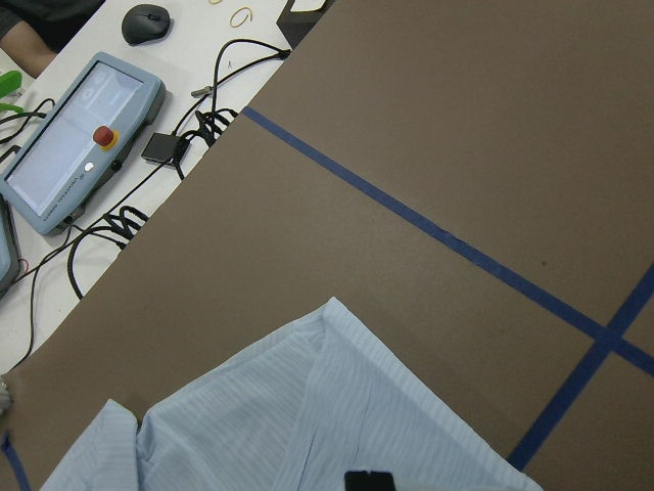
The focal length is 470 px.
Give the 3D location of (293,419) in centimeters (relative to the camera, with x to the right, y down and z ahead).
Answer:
(-2.5, 12.8, 34.5)

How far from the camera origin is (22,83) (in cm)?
103.0

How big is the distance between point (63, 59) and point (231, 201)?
747 mm

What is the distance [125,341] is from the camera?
1.463 ft

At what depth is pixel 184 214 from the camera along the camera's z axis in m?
0.484

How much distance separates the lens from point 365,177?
412 mm

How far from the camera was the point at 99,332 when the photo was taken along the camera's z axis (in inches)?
18.25

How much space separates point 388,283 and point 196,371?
0.180 meters

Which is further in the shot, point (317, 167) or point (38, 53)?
point (38, 53)

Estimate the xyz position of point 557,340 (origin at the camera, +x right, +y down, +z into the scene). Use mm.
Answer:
(145, 61, 300)

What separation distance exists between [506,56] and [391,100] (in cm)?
10.3

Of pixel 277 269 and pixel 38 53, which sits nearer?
pixel 277 269

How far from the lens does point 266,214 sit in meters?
0.440

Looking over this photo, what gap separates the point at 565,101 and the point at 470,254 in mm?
143

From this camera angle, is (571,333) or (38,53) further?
(38,53)

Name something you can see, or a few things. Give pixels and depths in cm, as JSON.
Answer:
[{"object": "shirt", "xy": [257, 419], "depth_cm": 35.8}]

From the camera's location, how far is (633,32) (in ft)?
1.200

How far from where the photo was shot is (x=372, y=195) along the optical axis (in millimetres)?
401
